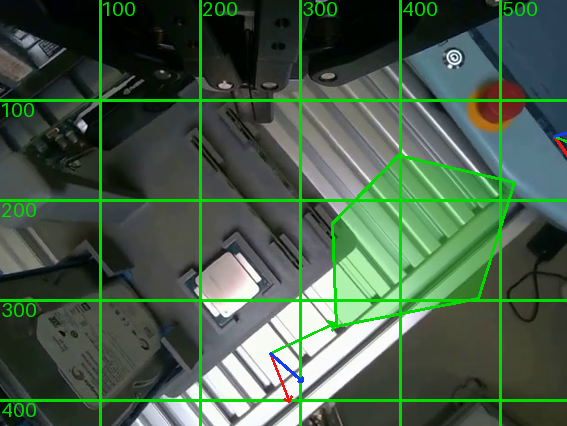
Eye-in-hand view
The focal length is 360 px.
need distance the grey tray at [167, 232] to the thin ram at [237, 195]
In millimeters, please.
69 mm.

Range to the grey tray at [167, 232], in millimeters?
307 mm.

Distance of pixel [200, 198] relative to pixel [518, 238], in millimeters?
1220 mm.

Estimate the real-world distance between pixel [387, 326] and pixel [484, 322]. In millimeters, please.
1047 mm.

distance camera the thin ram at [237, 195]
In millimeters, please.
302 mm.

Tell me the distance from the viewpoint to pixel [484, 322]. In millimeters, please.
1159 mm.

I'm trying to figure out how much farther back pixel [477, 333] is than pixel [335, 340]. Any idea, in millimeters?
843 mm.

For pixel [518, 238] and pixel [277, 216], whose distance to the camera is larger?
Pixel [518, 238].

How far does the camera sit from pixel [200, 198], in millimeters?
308 mm.

